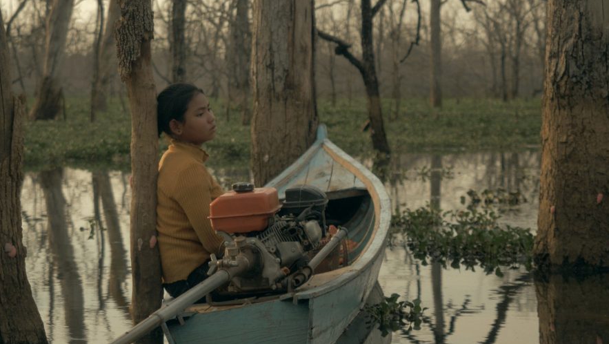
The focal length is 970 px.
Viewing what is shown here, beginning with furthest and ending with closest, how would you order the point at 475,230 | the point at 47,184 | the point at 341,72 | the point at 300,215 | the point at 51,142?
the point at 341,72, the point at 51,142, the point at 47,184, the point at 475,230, the point at 300,215

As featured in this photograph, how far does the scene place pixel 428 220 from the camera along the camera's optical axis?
37.3 ft

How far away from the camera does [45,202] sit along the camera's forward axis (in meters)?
14.3

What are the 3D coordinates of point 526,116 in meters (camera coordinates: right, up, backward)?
(7.28, 1.82, -31.77)

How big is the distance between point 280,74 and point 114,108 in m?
30.0

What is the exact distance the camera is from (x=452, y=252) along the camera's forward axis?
32.5 ft

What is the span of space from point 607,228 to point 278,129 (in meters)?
3.50

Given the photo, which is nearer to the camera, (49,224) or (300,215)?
(300,215)

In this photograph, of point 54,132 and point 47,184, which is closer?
point 47,184

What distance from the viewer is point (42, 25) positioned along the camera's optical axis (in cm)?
4039

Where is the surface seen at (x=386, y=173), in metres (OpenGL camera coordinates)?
(1.46, -0.02, -17.26)

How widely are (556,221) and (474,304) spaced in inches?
52.1

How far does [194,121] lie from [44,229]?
6.12 metres

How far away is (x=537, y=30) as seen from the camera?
48.8 meters

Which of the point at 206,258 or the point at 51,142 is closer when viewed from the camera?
the point at 206,258

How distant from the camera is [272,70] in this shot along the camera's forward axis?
33.2ft

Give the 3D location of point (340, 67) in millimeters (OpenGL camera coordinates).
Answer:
(1996, 5815, -53944)

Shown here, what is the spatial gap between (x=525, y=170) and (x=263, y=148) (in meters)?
9.30

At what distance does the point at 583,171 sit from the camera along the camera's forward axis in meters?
8.35

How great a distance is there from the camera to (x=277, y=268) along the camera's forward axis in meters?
5.42

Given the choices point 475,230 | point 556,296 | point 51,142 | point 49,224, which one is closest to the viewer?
point 556,296

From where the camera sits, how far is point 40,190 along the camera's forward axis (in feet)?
51.6

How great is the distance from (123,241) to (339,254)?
4263mm
